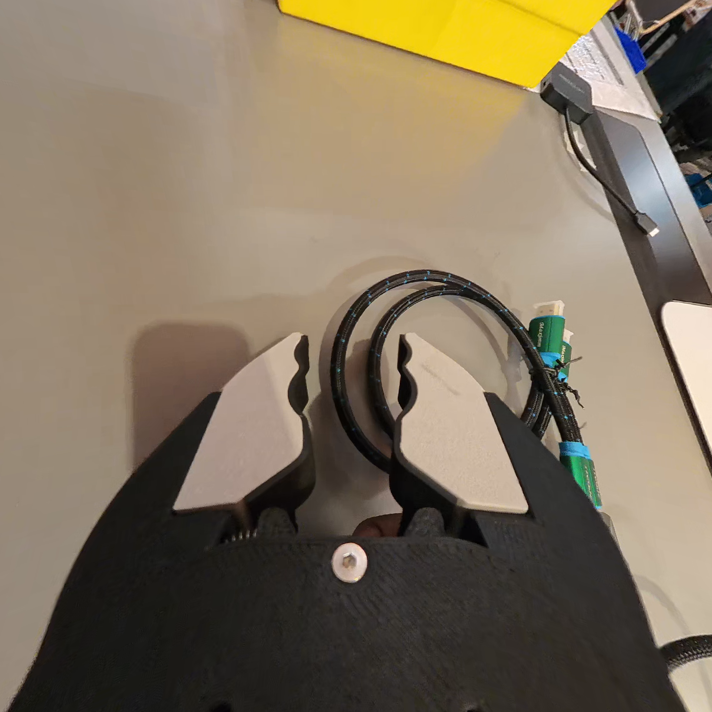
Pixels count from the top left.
What distance separates pixel [622, 284] from pixel [417, 377]?
A) 555 mm B) 292 mm
Answer: B)
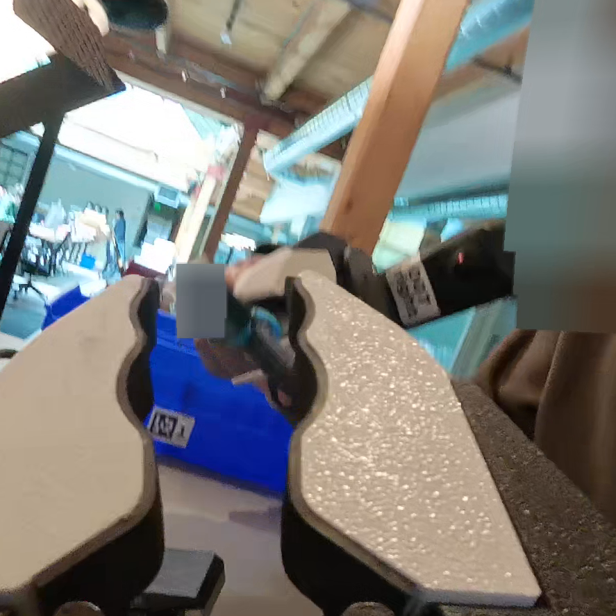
What distance separates pixel [414, 50] from pixel [359, 323]?
A) 3008 mm B) 979 mm C) 2069 mm D) 1423 mm
Answer: C)
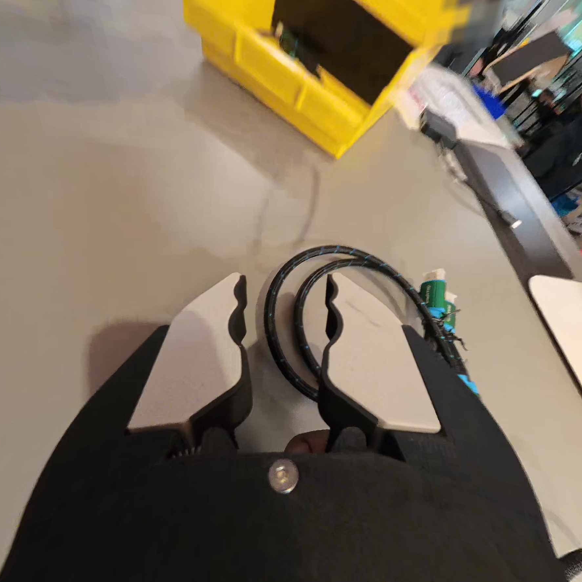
What distance separates pixel [420, 220] from pixel [44, 196]?
A) 74 mm B) 325 mm C) 155 mm
Answer: B)
